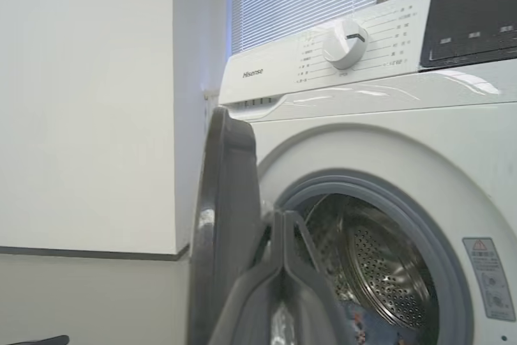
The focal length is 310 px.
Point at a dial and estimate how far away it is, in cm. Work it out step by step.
Position in the image: (345, 40)
Edge pixels: (332, 64), (357, 23)
Apparent size = sqrt((357 - 332)^2 + (64 - 23)^2) = 48 px
Physical size ≈ 5.0 cm
Distance from the camera = focal length * physical size / apparent size = 310 * 5.0 / 48 = 32.3 cm
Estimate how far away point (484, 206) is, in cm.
28.2
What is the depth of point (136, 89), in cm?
129.0
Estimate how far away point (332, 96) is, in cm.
36.3
